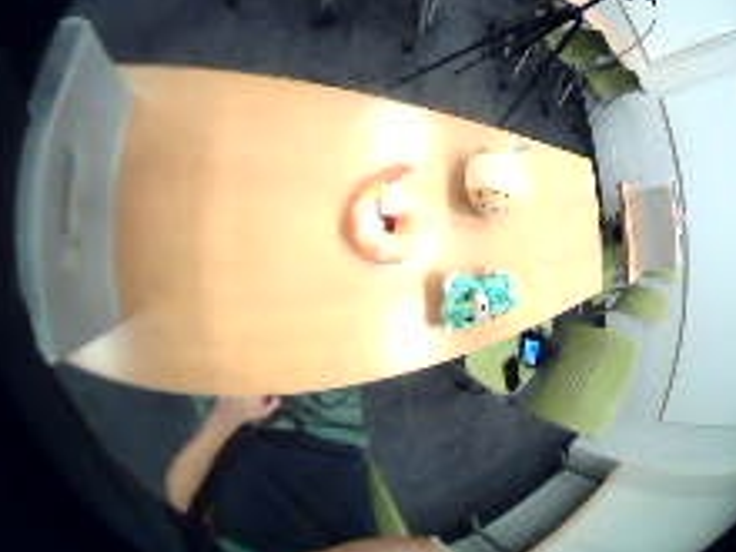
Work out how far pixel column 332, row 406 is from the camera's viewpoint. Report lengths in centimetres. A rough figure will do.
Roughly 57 cm.
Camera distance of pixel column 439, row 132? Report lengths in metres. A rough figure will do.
0.38 m from the camera.
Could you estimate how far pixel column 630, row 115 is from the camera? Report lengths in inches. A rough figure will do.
Estimated at 43 in.
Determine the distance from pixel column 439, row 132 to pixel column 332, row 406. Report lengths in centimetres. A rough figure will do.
Estimated: 62 cm.
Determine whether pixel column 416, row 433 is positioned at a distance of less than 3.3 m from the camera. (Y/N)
Y.
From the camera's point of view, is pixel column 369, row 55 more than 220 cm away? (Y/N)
N.
